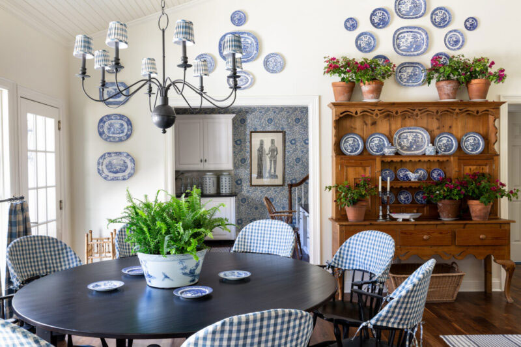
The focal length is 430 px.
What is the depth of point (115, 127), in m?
4.270
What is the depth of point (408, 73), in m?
4.285
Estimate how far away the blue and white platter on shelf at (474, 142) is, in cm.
425.4
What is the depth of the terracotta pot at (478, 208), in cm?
400.4
